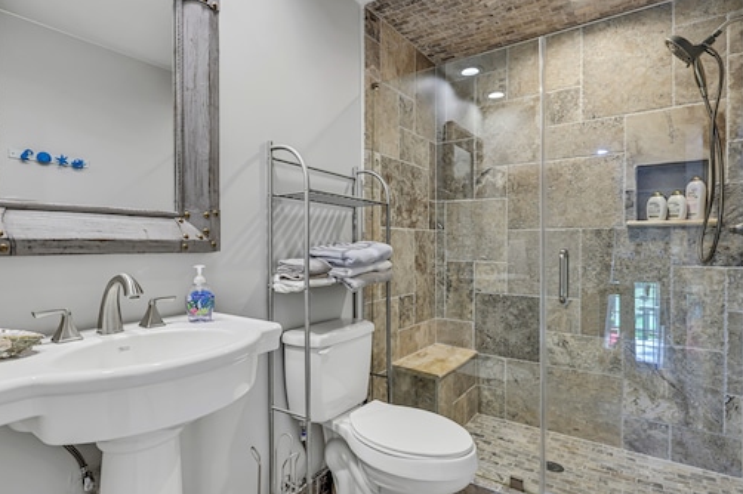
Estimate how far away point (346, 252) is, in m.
1.585
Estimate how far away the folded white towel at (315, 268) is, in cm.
152.9
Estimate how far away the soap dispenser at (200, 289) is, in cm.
121.0
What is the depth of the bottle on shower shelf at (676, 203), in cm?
184.9
